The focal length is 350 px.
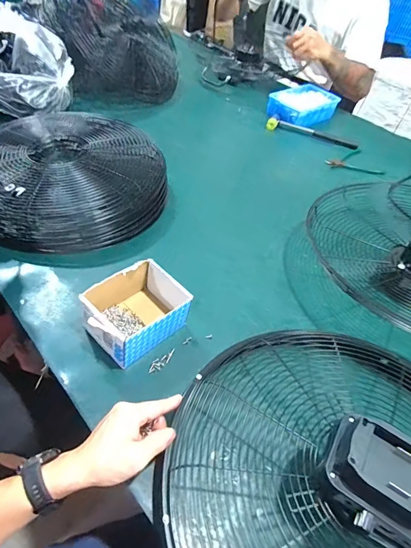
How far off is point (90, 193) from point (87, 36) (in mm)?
575

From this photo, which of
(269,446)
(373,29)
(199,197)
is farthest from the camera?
(373,29)

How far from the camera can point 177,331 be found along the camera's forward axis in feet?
1.784

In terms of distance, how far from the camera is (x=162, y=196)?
72.9 cm

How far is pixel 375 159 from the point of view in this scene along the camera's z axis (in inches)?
39.94

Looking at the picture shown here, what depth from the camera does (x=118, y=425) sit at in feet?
1.235

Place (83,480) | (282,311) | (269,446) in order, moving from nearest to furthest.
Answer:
1. (83,480)
2. (269,446)
3. (282,311)

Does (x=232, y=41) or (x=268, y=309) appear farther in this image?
(x=232, y=41)

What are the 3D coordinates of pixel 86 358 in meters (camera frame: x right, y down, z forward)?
(-0.174, 0.123, 0.489)

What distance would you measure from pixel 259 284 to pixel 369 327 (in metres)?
0.195

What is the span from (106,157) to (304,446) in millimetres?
613

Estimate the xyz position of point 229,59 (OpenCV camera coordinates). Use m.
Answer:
(0.074, -0.741, 1.271)

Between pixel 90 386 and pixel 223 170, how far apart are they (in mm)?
619

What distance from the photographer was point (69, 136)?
744 mm

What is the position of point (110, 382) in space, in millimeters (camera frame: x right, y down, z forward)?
(-135, 152, 473)

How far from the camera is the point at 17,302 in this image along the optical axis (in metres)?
0.524

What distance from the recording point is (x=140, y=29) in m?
1.024

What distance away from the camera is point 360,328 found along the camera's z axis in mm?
621

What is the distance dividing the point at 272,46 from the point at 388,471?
142.7 cm

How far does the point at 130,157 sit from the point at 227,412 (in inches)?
20.92

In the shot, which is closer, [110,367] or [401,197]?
[110,367]

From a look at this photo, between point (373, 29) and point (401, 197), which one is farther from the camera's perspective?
point (373, 29)

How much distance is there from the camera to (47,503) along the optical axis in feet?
1.097
